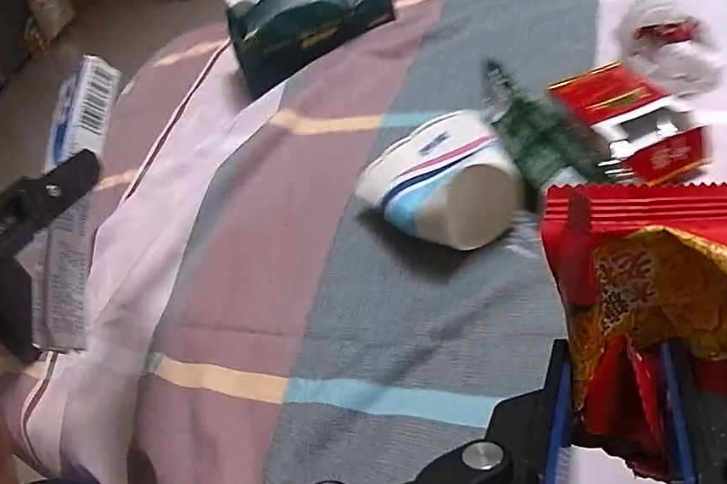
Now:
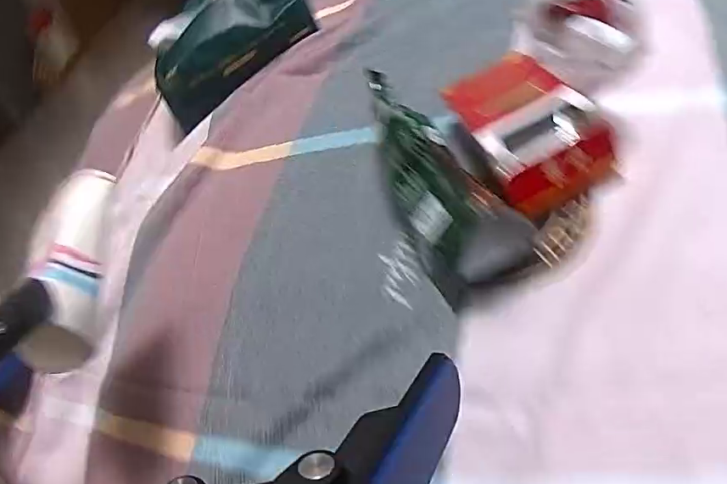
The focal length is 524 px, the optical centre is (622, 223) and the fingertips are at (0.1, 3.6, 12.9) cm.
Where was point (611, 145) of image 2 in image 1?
[700, 145]
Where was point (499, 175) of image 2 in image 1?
[615, 158]
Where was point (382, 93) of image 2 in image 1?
[503, 80]
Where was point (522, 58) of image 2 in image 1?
[623, 68]
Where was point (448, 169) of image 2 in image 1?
[584, 145]
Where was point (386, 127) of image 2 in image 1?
[509, 108]
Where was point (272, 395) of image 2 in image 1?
[386, 338]
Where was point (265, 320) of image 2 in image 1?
[373, 271]
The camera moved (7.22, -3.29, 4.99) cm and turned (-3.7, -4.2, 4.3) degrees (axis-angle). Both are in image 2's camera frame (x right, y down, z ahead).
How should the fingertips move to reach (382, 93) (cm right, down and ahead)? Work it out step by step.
Match in image 1: (503, 80)
Lens distortion: too large to triangulate
Depth by eye: about 25.4 cm
Right of the camera: about -12.9 cm
Down from the camera: about -7.0 cm
Offset = (right, down, depth) - fingertips = (-12.9, -7.0, 25.4) - (0.1, 3.6, 12.9) = (-13.0, -10.6, 12.5) cm
Between the fingers? no
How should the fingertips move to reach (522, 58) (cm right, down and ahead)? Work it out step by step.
Match in image 1: (623, 68)
Lens distortion: small
Without the rotation = (623, 68) rotated by (3.7, 4.2, -4.3) degrees = (649, 29)
Shift in x = 649 - 522 = 127 px
Pixels from centre = 649 - 622 = 27 px
Depth = (focal length * move right - pixels from centre * move ahead) / shift = (524 * 7.22 - 27 * 4.99) / 127 = (3783.28 - 134.73) / 127 = 3648.55 / 127 = 28.7 cm
Right of the camera: about -5.8 cm
Down from the camera: about -9.5 cm
Offset = (right, down, depth) - fingertips = (-5.8, -9.5, 28.7) - (0.1, 3.6, 12.9) = (-5.9, -13.1, 15.8) cm
Between the fingers? no
